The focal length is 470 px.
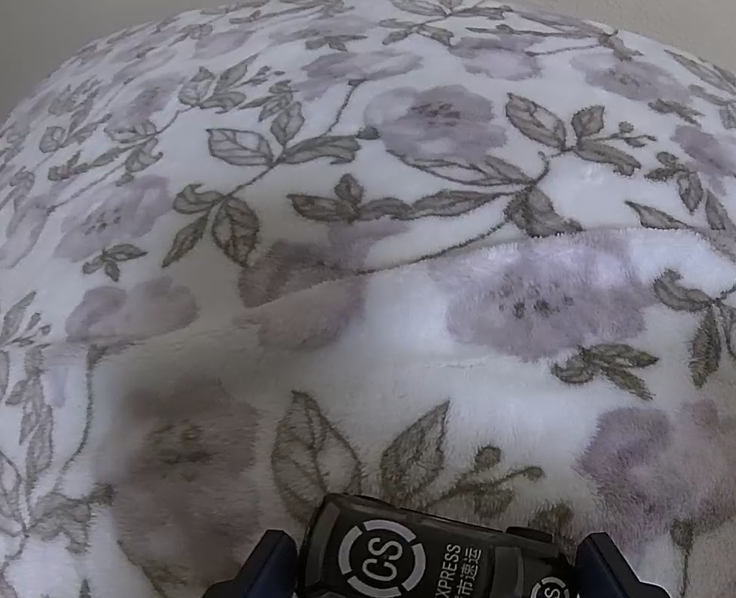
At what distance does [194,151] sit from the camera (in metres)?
0.23

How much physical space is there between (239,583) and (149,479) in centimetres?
7.3

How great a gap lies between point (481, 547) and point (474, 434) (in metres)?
0.04

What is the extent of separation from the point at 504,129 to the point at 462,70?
0.209 feet

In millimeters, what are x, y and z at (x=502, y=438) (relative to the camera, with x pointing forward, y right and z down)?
(126, 39, 40)

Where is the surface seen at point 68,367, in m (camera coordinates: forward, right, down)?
(0.165, -0.126, 0.020)

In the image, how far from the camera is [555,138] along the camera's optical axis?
20.1cm

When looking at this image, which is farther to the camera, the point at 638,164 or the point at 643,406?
the point at 638,164

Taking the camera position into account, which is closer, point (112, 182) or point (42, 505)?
point (42, 505)

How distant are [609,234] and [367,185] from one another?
0.321 ft

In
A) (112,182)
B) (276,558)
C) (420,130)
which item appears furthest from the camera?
(112,182)

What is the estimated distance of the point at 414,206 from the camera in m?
0.18

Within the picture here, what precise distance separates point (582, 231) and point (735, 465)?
10.3cm

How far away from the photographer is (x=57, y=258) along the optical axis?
0.681 feet

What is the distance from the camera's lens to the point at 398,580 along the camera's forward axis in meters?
0.08

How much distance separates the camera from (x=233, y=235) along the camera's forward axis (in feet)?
0.62

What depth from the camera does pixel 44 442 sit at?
14.8 cm

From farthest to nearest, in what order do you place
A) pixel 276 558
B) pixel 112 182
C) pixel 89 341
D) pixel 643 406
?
pixel 112 182 → pixel 89 341 → pixel 643 406 → pixel 276 558

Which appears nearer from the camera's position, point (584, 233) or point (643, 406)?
point (643, 406)

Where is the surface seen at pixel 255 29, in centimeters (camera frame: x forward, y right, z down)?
(32.6, -9.6, -22.2)

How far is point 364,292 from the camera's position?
15.3 centimetres

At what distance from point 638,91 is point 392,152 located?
0.521 feet

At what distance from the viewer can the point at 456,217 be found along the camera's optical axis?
17.7cm
